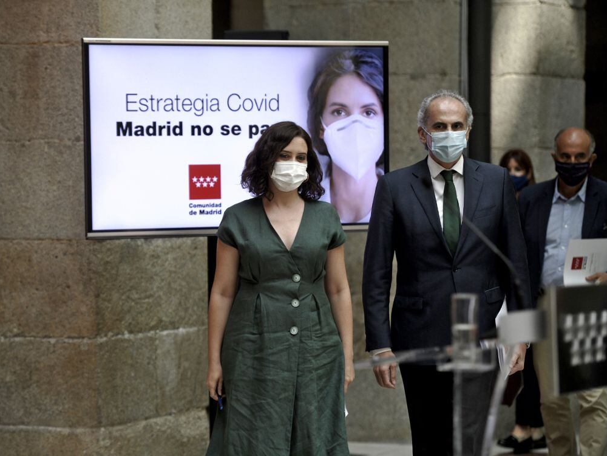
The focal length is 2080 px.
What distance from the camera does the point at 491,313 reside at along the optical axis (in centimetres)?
859

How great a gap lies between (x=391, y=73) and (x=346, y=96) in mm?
3823

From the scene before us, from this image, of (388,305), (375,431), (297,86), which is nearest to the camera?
(388,305)

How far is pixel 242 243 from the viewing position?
872 centimetres

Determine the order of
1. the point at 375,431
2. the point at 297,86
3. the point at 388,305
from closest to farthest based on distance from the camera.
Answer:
the point at 388,305 → the point at 297,86 → the point at 375,431

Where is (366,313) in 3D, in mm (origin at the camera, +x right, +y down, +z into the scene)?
(264, 359, 8767)

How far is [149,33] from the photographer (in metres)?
11.5

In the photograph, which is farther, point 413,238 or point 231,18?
point 231,18

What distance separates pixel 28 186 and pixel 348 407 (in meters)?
4.26

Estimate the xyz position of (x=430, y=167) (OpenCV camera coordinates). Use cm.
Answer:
(54, -26, 887)

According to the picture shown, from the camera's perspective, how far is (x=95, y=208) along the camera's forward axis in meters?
9.81

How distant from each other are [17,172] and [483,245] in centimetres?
346

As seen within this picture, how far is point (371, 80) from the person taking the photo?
10.6 meters

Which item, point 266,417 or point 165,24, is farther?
point 165,24

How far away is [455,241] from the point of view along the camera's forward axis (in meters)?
8.62

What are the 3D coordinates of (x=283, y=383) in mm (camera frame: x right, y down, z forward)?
(-85, 652, 8717)

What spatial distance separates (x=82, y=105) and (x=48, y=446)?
190 centimetres

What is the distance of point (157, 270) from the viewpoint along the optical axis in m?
11.5

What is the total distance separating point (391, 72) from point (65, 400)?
415 cm

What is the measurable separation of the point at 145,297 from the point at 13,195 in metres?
0.91

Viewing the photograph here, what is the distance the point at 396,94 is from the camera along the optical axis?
14249 mm

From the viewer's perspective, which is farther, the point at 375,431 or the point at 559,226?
the point at 375,431

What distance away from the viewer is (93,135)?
976cm
